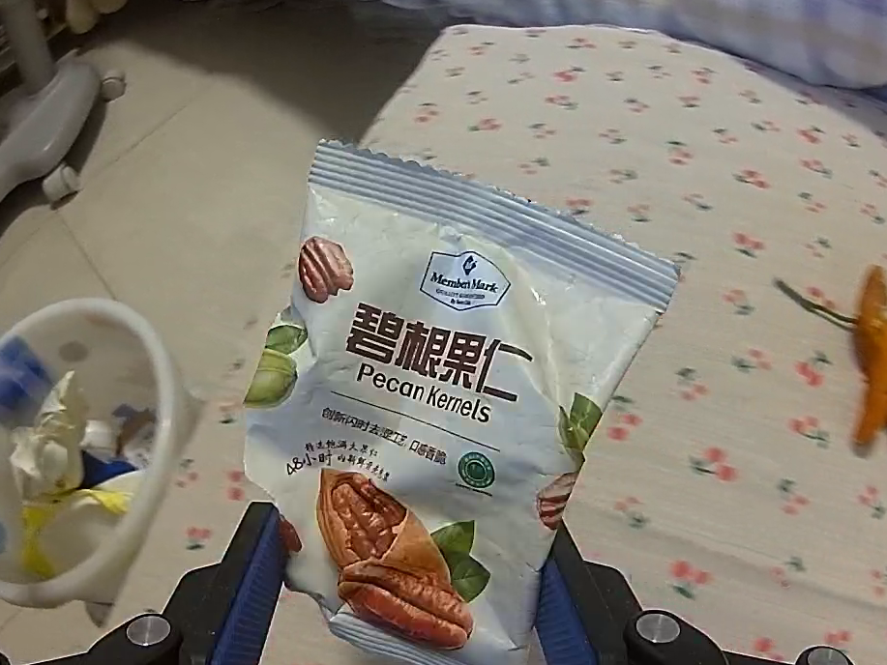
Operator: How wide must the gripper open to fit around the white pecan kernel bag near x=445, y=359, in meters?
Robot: Close to 0.063 meters.
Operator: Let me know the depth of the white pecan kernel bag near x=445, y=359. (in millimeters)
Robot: I'd say 103 millimeters.
